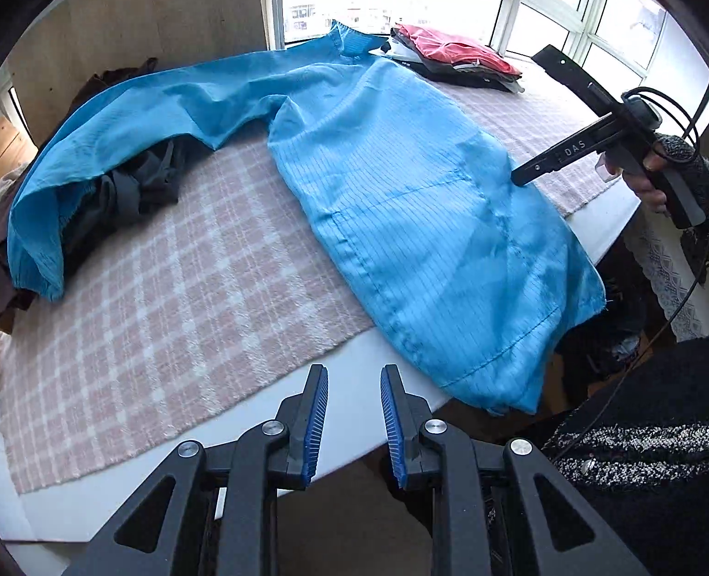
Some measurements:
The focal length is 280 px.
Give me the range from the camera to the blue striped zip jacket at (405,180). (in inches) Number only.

9.2

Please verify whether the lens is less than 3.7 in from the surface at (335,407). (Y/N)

N

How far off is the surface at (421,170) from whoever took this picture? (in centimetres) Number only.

24.0

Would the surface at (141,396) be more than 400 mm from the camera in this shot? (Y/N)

N

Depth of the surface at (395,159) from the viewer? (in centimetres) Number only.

25.0

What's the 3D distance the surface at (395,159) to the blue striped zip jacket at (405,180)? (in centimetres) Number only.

3.4

